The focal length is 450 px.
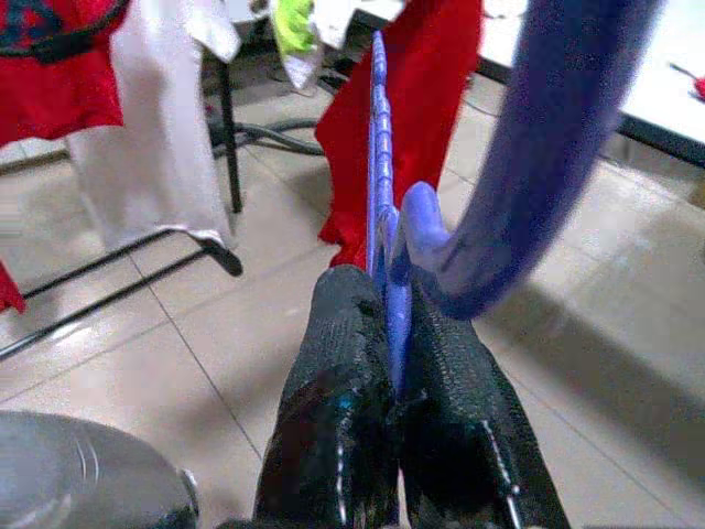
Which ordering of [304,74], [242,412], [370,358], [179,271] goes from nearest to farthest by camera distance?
1. [370,358]
2. [304,74]
3. [242,412]
4. [179,271]

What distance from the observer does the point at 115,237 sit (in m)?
1.195

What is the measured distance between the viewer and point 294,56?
0.709 m

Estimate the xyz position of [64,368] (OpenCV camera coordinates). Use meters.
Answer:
(-0.610, 0.233, 0.937)

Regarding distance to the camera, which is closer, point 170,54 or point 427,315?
point 427,315

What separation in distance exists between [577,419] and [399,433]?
3.256 ft

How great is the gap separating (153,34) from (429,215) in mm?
1003

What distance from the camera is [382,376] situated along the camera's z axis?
0.061 meters

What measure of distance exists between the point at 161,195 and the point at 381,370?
1228 millimetres

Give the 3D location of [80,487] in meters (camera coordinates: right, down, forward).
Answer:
(-0.174, 0.148, 0.285)

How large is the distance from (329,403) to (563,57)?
45mm

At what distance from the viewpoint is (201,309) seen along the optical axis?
3.483ft

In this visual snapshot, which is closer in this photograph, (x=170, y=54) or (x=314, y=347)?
(x=314, y=347)

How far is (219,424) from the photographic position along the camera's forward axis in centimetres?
86.3

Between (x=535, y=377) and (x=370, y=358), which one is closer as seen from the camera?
(x=370, y=358)

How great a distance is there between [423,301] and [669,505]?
1028 millimetres

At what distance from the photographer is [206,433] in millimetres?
850

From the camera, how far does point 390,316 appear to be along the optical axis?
75mm

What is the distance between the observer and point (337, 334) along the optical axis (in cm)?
6.5

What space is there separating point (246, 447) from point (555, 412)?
0.624 meters

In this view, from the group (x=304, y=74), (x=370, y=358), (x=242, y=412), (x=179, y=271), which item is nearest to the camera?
(x=370, y=358)

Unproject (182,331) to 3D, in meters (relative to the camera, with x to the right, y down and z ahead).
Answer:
(-0.386, 0.164, 1.014)

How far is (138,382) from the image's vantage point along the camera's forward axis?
91.6cm
